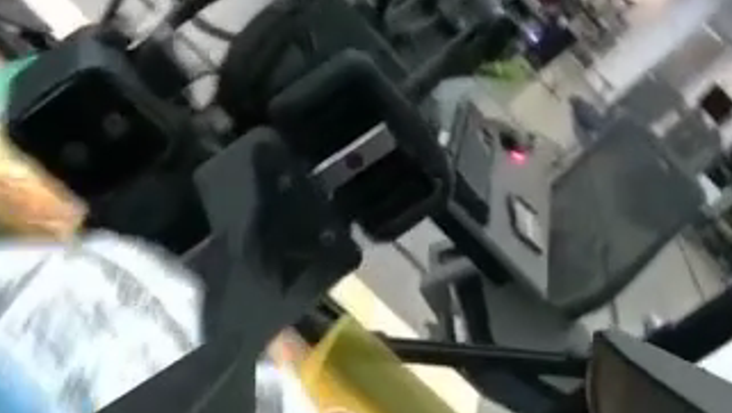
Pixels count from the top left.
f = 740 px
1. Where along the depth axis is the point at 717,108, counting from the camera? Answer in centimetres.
442.9 centimetres or so.
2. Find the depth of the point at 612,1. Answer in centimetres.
Depth: 448.4 centimetres.
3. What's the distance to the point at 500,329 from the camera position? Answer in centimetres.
173.9 centimetres from the camera.
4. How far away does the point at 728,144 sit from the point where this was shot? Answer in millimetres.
Close to 4470 millimetres.
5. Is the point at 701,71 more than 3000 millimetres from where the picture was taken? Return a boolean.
True
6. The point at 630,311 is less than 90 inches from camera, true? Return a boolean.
False
